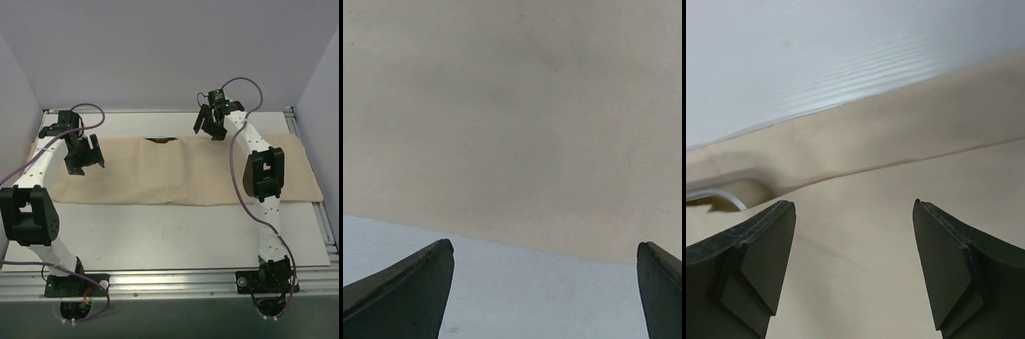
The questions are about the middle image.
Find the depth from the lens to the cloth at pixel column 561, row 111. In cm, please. around 23.8 centimeters
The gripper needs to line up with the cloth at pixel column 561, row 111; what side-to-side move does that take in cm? right: 0.5 centimeters
